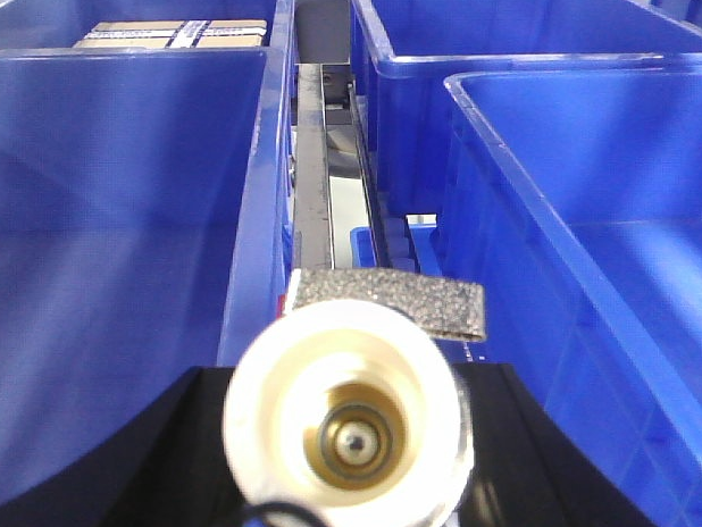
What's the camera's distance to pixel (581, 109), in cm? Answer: It's roughly 48.1 centimeters from the lens.
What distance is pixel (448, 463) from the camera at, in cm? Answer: Roughly 8.2 centimeters.
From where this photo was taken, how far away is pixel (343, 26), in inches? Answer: Estimated at 36.3 inches.
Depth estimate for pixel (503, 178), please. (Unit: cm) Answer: Looks like 33.0 centimeters.
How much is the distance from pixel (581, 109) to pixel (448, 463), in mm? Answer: Around 467 millimeters, point to point.
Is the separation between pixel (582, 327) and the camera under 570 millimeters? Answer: Yes.
